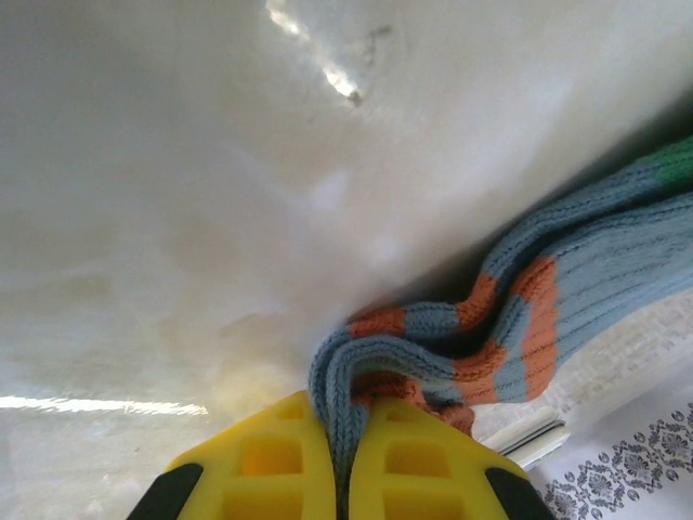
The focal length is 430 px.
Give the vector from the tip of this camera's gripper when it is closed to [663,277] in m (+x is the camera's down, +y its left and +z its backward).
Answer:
(-0.031, -0.077, -0.007)

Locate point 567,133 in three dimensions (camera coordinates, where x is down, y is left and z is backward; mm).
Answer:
(-21, -36, -67)

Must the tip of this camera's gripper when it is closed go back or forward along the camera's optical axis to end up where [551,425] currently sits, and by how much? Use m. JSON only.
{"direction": "forward", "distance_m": 0.277}

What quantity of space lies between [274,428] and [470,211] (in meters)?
0.051

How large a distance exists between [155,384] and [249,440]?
18 mm

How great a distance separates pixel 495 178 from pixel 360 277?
0.089ft

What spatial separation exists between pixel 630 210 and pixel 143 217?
0.084 meters

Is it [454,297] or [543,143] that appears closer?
[543,143]

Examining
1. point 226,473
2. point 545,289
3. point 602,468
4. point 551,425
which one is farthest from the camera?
point 602,468

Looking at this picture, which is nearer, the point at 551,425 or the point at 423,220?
the point at 423,220

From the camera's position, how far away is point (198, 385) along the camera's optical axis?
0.253 feet

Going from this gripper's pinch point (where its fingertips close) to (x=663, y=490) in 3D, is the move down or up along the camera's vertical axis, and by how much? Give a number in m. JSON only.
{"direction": "down", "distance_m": 0.284}

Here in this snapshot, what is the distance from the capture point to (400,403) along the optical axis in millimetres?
85

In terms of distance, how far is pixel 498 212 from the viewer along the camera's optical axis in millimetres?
76

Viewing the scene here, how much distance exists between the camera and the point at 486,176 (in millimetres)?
67

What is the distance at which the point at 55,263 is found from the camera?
0.151 ft

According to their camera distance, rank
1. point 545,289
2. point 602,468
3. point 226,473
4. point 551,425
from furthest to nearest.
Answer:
1. point 602,468
2. point 551,425
3. point 545,289
4. point 226,473

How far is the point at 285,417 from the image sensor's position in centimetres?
8.0

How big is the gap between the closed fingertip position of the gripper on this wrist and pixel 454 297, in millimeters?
36

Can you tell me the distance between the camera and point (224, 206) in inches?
1.96

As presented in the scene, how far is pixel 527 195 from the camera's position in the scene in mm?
76

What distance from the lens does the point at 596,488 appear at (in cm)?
63.5

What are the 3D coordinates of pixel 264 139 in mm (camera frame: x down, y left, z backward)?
(-13, 8, -45)

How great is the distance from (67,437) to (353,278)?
56mm

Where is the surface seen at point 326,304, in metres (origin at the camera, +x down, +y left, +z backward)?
(0.007, 0.002, -0.075)

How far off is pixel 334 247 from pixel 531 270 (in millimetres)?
42
